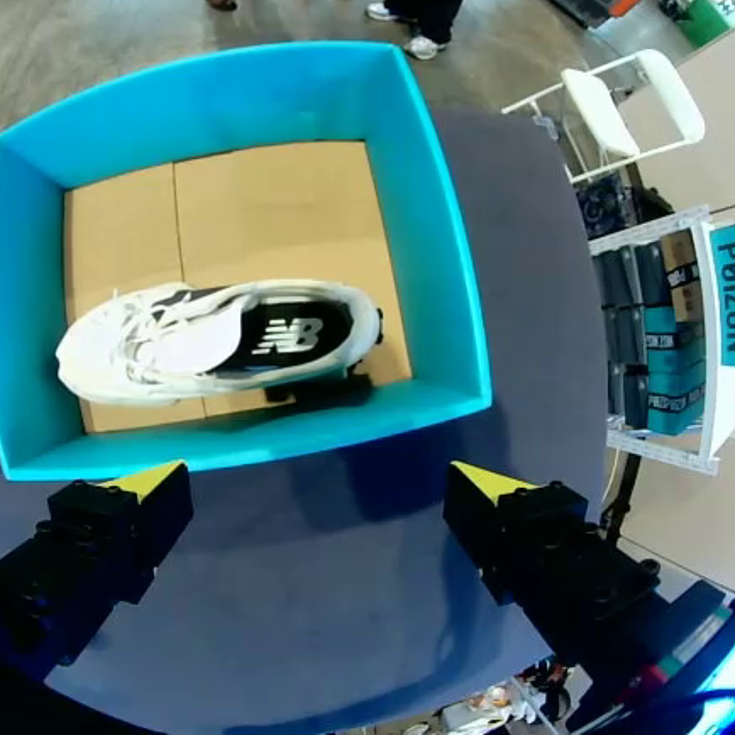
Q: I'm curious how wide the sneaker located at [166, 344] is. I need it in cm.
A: My estimate is 7.2cm.
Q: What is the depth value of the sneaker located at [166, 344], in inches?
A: Roughly 9.4in.
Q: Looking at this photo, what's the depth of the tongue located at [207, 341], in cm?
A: The camera is 22.5cm from the tongue located at [207, 341].
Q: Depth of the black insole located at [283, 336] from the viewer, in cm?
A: Close to 29.5cm.
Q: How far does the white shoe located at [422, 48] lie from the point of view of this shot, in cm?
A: 114.5cm, roughly.
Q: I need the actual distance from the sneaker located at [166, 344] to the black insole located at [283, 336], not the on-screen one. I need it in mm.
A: roughly 98mm
